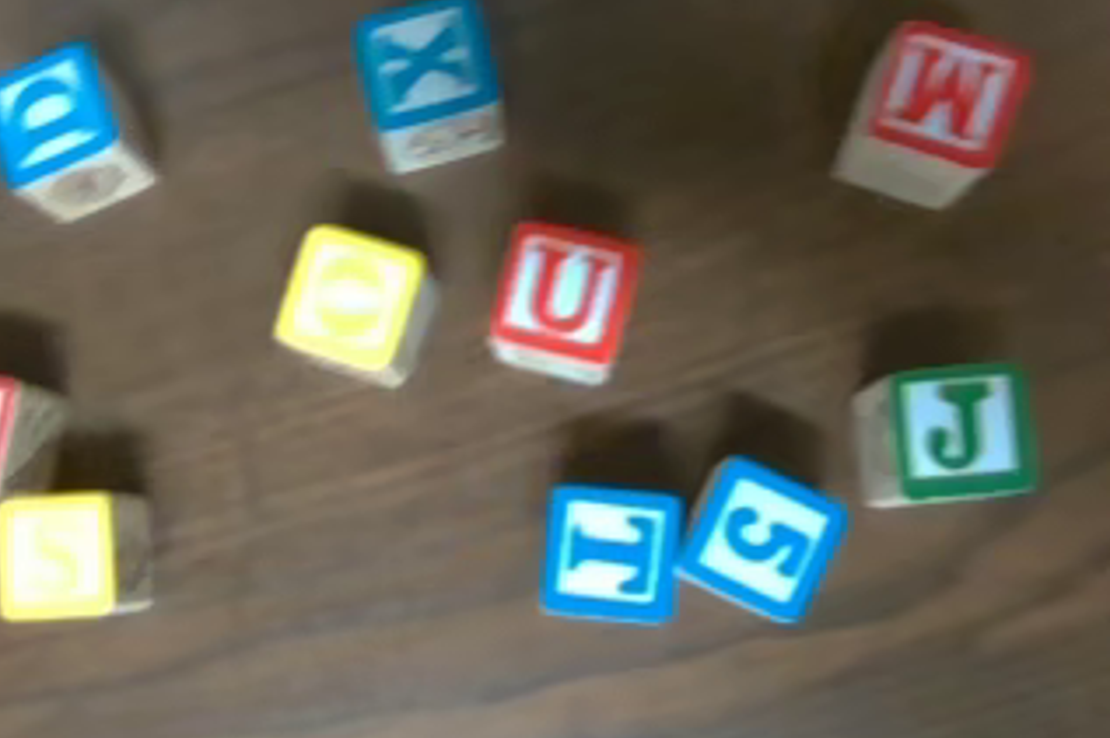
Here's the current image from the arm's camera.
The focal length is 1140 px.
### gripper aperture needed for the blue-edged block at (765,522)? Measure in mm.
Approx. 32mm.

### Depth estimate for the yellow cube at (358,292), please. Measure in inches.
Approx. 10.9in.

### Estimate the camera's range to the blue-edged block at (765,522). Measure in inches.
Approx. 10.3in.

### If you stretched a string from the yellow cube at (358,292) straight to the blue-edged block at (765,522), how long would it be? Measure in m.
Approx. 0.111m.

